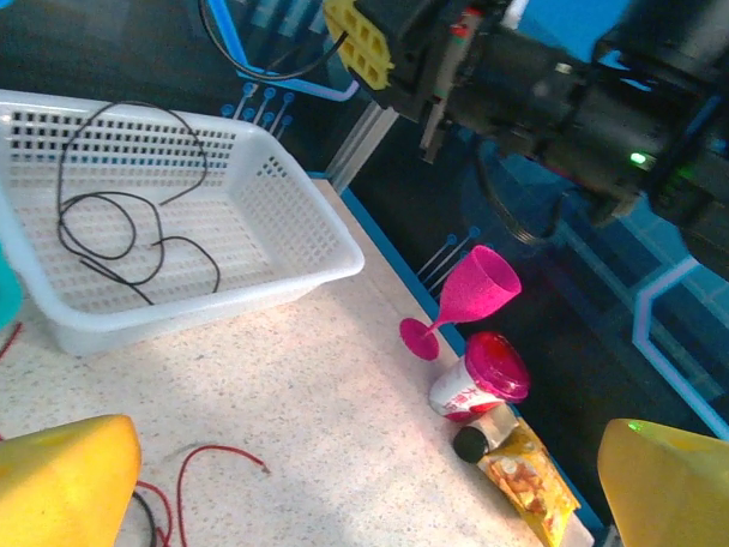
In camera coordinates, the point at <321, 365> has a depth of 55 cm.
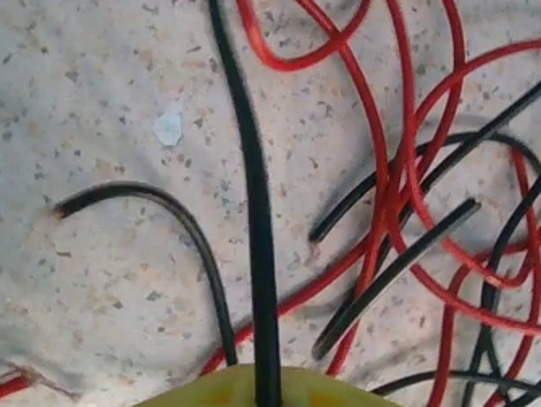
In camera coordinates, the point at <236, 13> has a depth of 16 cm.
